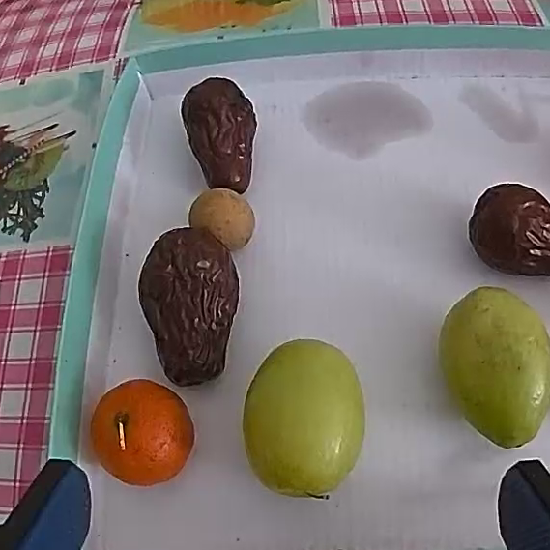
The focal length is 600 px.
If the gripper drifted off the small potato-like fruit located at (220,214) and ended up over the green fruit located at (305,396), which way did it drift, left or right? Right.
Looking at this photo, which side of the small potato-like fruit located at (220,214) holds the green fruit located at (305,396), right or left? Right.
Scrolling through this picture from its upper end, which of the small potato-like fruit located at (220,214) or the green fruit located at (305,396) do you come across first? The small potato-like fruit.
